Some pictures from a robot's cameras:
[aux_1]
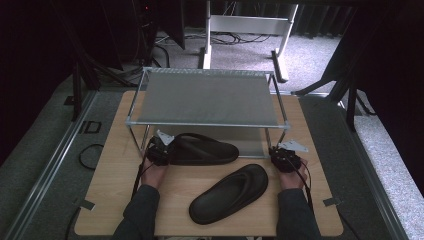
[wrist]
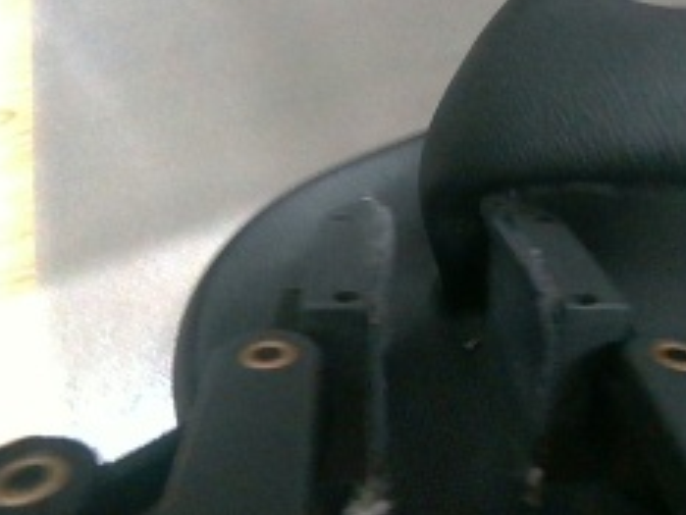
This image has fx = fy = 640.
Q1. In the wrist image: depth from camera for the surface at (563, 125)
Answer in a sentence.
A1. The camera sees the surface at (563, 125) at a depth of 3.0 inches.

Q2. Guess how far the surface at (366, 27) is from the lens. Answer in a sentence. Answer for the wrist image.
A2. The surface at (366, 27) has a depth from the camera of 7.2 inches.

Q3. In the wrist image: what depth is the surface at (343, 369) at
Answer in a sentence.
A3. The z-distance from the camera to the surface at (343, 369) is 3.1 inches.

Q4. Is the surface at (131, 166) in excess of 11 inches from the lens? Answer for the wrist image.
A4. no

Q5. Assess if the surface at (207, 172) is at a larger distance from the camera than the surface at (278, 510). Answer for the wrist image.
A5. yes

